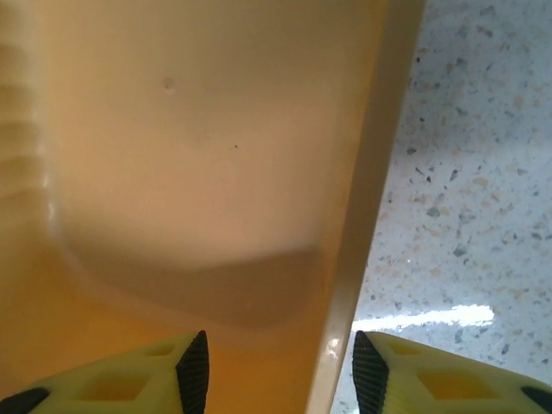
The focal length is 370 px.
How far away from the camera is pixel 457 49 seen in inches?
4.28

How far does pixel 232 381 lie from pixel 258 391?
12 mm

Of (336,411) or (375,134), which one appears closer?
(375,134)

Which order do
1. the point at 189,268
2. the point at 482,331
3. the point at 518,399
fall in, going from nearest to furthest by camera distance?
the point at 518,399
the point at 482,331
the point at 189,268

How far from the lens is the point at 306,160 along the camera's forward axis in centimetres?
13.0

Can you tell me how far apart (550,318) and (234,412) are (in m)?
0.12

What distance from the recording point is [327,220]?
5.33 inches

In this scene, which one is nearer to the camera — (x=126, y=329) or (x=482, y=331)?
(x=482, y=331)

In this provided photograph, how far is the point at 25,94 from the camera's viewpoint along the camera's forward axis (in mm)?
154

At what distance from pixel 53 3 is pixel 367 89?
0.12 metres

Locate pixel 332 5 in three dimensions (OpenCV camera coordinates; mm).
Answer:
(17, -61, 112)

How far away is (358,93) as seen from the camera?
11.7cm

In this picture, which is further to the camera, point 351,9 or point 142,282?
point 142,282

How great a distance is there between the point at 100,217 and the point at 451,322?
155mm

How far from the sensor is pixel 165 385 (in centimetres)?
6.3

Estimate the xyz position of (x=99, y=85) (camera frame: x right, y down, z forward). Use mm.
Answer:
(-70, -48, 146)

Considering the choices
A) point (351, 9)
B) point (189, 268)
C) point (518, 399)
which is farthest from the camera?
point (189, 268)

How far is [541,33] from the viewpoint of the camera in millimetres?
101

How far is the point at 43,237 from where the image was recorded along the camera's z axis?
177mm

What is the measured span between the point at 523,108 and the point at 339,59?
5.6 cm

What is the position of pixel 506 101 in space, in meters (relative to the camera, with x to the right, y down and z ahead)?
(0.068, -0.031, 0.109)

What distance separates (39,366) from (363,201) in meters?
0.15

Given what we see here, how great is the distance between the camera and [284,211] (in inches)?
5.50
